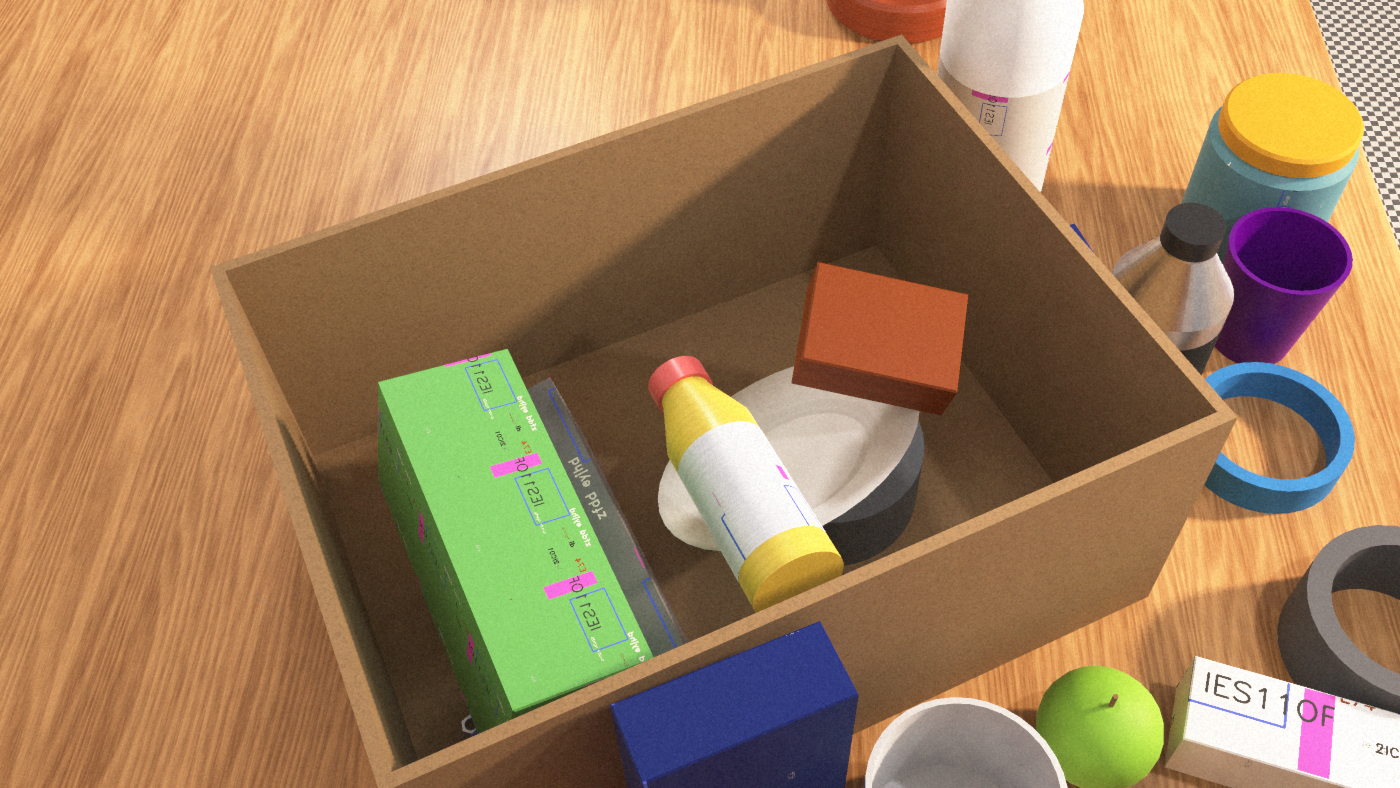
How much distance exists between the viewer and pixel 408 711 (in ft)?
2.314

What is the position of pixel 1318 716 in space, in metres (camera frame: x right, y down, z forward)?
(0.302, 0.157, 0.650)

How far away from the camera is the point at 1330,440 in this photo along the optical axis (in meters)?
0.780

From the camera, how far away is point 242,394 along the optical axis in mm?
839

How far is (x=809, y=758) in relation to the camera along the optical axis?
1.831 ft

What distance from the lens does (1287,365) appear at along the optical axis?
825 mm

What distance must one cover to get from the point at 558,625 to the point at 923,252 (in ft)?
1.243

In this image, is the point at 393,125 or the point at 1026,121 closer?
the point at 1026,121

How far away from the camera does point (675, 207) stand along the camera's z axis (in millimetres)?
780

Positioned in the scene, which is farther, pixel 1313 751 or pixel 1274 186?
pixel 1274 186

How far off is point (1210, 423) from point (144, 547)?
1.916 ft

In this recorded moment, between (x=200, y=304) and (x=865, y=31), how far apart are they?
524mm

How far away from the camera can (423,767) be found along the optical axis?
513 millimetres

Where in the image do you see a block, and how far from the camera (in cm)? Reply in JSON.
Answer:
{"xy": [881, 339], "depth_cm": 64.8}

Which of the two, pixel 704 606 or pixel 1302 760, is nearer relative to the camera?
pixel 1302 760

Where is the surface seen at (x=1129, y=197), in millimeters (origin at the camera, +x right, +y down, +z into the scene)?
(295, -135, 915)

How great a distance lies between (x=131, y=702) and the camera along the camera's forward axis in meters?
0.717

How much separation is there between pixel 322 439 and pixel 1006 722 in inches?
16.86
